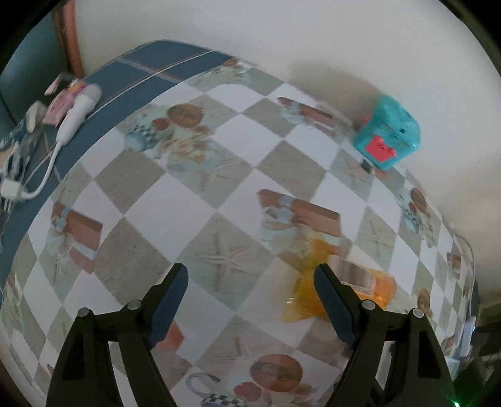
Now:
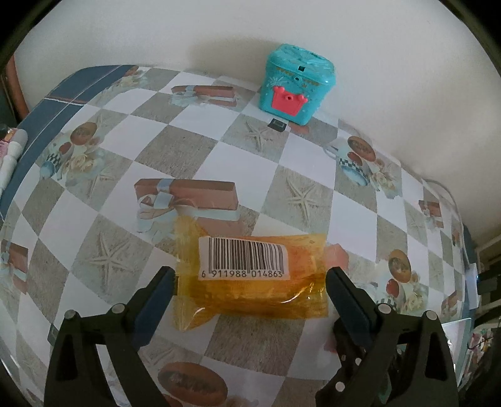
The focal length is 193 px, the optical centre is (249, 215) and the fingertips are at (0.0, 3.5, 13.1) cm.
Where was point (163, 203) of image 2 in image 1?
[285, 218]
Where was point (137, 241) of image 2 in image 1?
[260, 248]
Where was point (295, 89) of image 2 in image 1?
[390, 144]
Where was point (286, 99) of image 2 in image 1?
[379, 148]
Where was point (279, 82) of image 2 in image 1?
[380, 133]
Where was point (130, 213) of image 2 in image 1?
[253, 219]
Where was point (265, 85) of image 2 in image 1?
[366, 130]
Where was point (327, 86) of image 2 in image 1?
[414, 149]
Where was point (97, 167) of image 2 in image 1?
[211, 160]
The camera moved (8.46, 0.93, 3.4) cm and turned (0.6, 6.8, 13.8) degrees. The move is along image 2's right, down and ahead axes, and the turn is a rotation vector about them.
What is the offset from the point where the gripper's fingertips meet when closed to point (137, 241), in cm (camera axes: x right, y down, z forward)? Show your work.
In image 1: (260, 248)
Lens distortion: too large to triangulate
Estimated depth ≈ 13.2 cm
Right of the camera ≈ -8.8 cm
Down from the camera ≈ 2.1 cm
From the fingertips = (right, down, depth) - fingertips = (-8.8, 2.1, 13.2) - (0.0, 3.5, 13.1) = (-8.8, -1.4, 0.1) cm
Between the fingers? no
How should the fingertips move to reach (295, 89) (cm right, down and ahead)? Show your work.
In image 1: (390, 144)
Lens distortion: too large to triangulate
Estimated depth ≈ 17.9 cm
Right of the camera ≈ 5.2 cm
Down from the camera ≈ -14.2 cm
From the fingertips = (right, down, depth) - fingertips = (5.2, -14.2, 17.9) - (0.0, 3.5, 13.1) = (5.2, -17.7, 4.8) cm
Between the fingers? no
